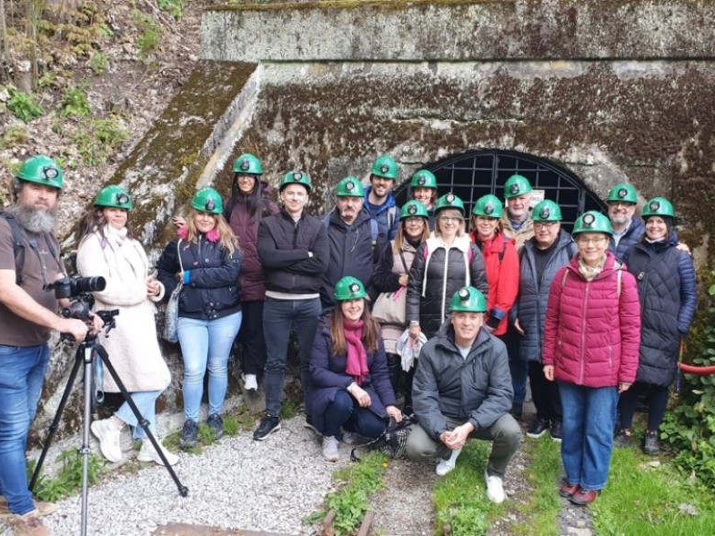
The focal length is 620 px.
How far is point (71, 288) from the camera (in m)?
3.533
